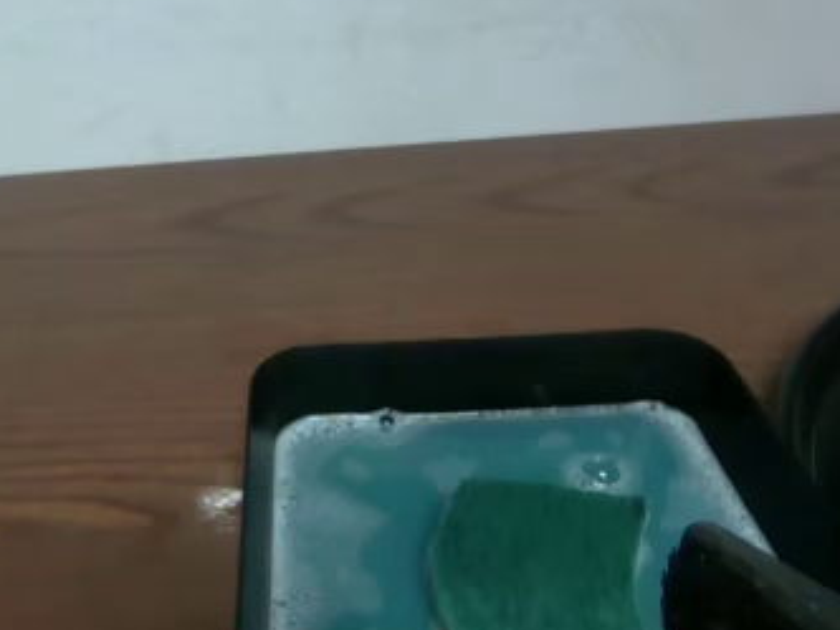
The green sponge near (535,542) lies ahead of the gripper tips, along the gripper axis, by thirteen centimetres.
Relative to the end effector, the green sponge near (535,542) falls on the right.
